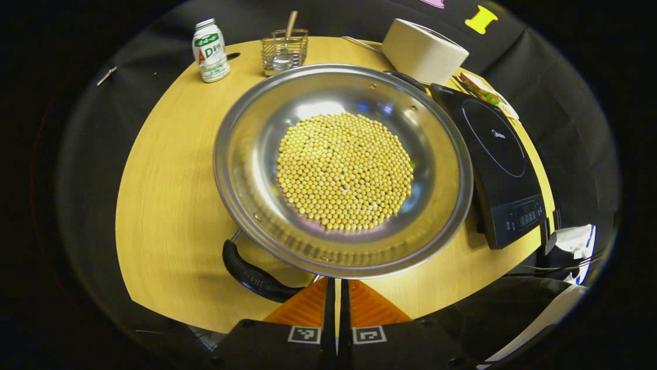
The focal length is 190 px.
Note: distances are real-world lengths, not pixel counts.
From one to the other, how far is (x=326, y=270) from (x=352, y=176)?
0.126 m

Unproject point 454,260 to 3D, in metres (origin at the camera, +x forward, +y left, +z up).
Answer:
(0.214, -0.184, -0.126)

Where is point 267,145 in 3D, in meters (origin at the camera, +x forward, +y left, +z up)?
(0.204, 0.070, 0.051)

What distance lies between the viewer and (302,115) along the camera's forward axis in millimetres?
229

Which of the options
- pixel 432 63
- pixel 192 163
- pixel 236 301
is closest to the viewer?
pixel 236 301

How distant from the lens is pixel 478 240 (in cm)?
22.8

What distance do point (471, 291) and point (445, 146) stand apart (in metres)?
0.265

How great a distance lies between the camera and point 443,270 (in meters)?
0.207

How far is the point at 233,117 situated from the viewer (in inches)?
6.36

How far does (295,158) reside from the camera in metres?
0.215

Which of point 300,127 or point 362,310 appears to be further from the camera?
point 300,127

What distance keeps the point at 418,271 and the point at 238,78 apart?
50.1 centimetres

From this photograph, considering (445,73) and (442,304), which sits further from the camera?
(445,73)

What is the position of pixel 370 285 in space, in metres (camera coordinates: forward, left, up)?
(0.196, -0.049, -0.137)

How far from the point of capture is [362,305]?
0.300 feet

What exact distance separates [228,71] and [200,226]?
0.365 m

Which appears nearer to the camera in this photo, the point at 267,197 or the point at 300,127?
the point at 267,197

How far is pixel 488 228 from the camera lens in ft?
0.630

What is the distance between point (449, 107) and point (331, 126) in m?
0.226

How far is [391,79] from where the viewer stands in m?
0.205

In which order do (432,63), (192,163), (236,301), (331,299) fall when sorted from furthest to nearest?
(432,63) → (192,163) → (236,301) → (331,299)

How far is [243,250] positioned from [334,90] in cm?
25.2

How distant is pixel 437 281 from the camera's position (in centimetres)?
20.0
